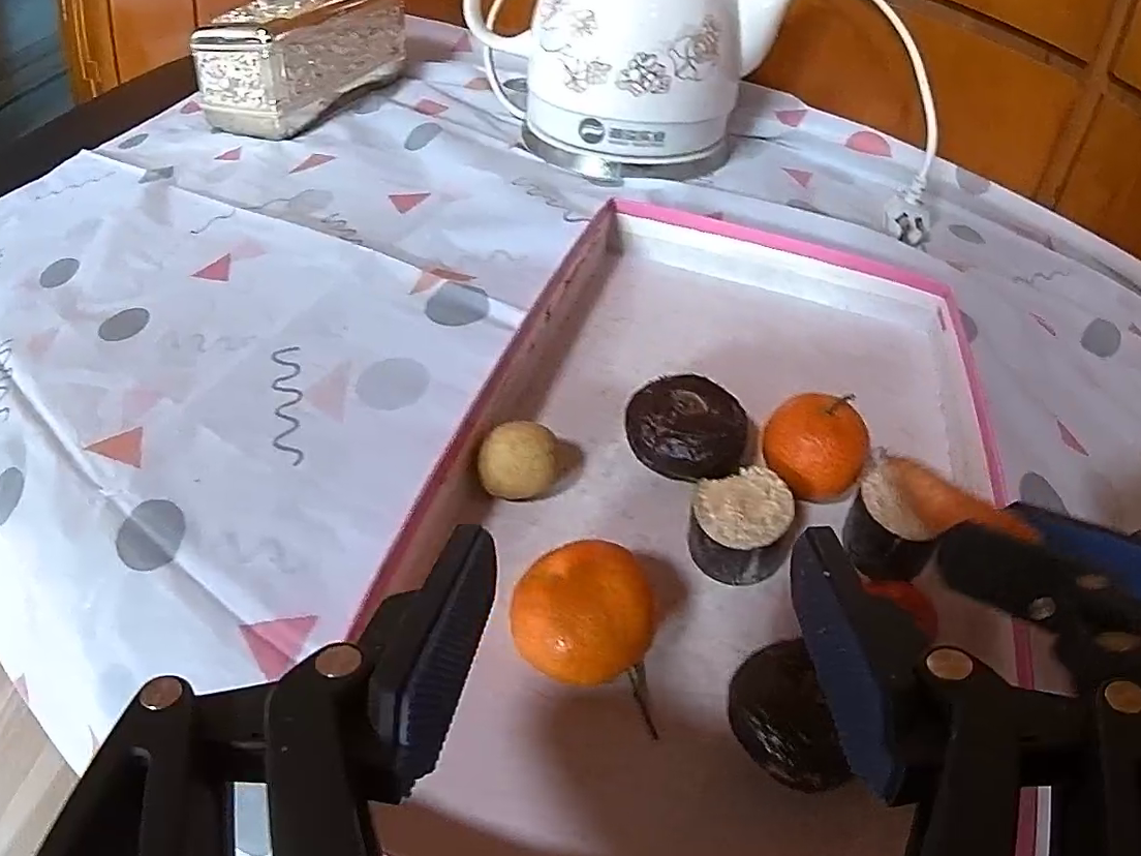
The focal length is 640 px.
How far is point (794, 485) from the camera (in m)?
0.21
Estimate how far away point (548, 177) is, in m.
0.40
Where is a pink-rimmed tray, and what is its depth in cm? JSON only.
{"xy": [551, 806], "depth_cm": 13.8}
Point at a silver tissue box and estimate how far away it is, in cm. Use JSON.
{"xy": [281, 55], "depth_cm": 38.1}
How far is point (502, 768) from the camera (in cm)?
14.4
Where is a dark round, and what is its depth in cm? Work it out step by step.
Location: (683, 424)
Edge pixels: (624, 427), (748, 427)
Size in the image = 748 − 624 = 124 px
Real size ≈ 4.4 cm
Distance from the camera = focal length × real size ÷ size in the image = 640 × 4.4 ÷ 124 = 22.7 cm
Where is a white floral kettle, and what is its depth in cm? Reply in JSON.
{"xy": [637, 46], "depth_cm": 35.3}
